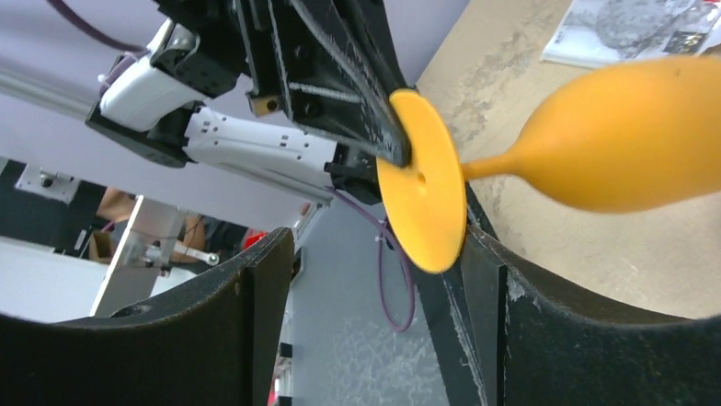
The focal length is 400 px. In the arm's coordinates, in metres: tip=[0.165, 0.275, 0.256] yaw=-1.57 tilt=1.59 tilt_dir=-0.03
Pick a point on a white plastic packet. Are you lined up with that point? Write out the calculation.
White plastic packet: pixel (652, 21)
Where the gripper would land if it went straight down: (430, 251)
Gap right in the image: about 0.090 m
Gap up in the image: about 0.257 m
Image right, in the arm's axes = (cos(yaw), sin(yaw)) = (cos(-1.57), sin(-1.57)) = (0.001, -1.000)
Image up, in the arm's axes = (-sin(yaw), cos(yaw)) = (1.000, 0.001)
Move = gap right * image right + gap up * image up = 0.090 * (0.001, -1.000) + 0.257 * (1.000, 0.001) = (0.257, -0.090) m
Goal = tip + move = (0.165, 0.275) + (0.257, -0.090) = (0.422, 0.185) m
Distance to move = sqrt(0.257^2 + (-0.090)^2) = 0.272 m
Lined up (within 0.02 m)? 0.272 >= 0.02, so no
